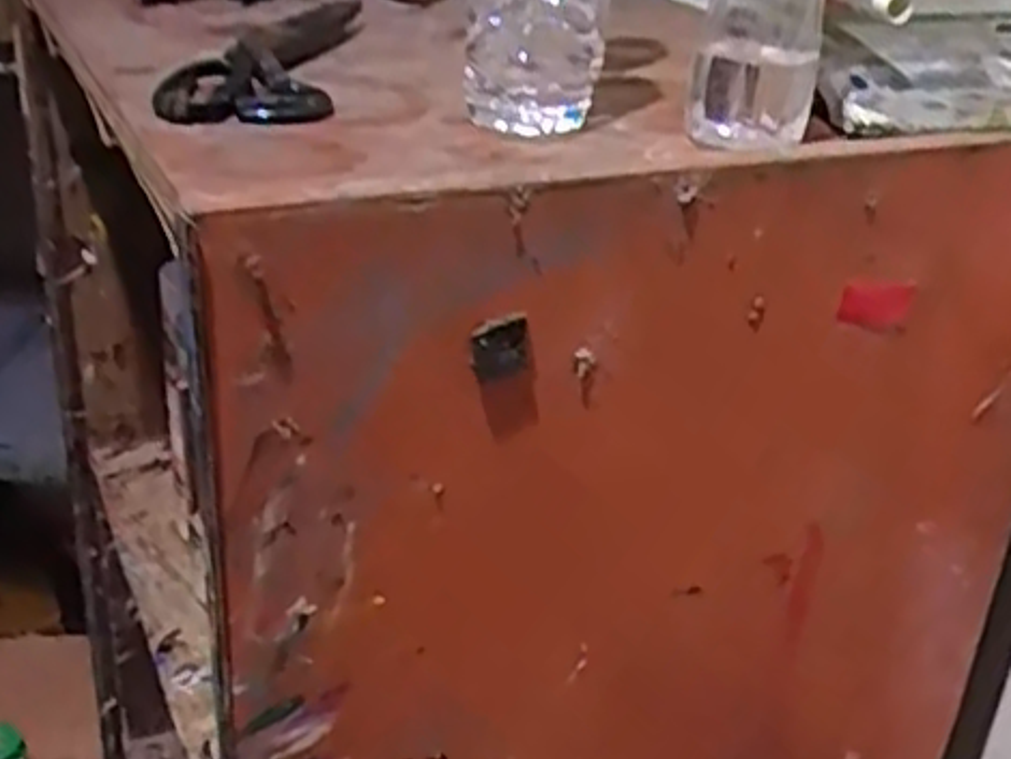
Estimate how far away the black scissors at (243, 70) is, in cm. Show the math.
Edges: (152, 92), (355, 30)
Actual span across the line of sight ~ 12.2 cm
Span in the image = sqrt((355 - 152)**2 + (92 - 30)**2) = 212 px
Focal length ~ 1200 px
Depth = focal length * actual span / span in the image = 1200 * 12.2 / 212 = 69.1 cm
